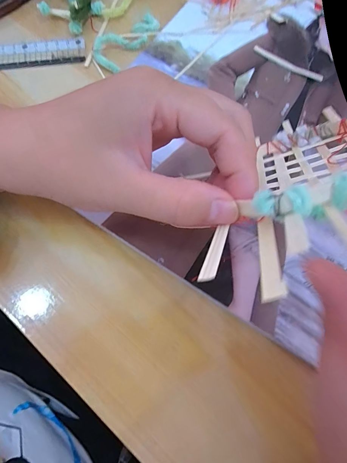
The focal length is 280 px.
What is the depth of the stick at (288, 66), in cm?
25.9
